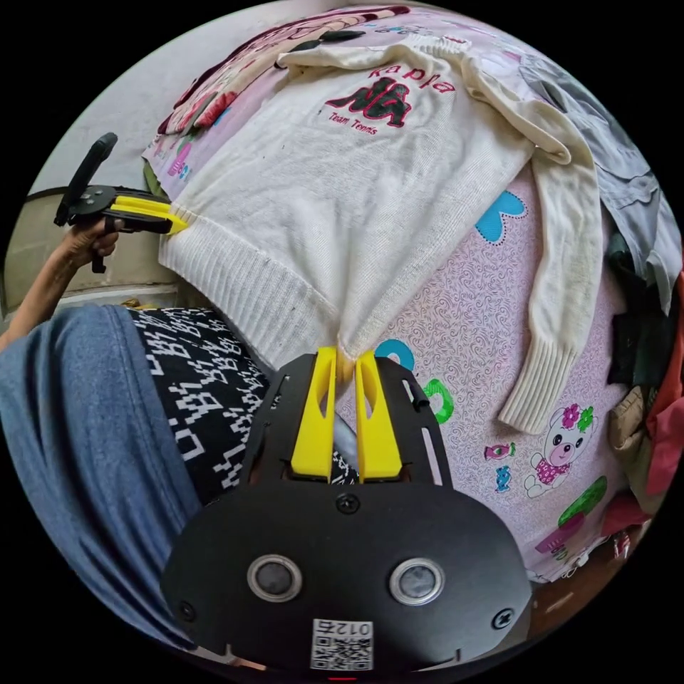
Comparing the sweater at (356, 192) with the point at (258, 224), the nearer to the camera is the sweater at (356, 192).
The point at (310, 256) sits 10 in from the camera.
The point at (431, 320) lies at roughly 9 in from the camera.
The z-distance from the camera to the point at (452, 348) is 9 in.
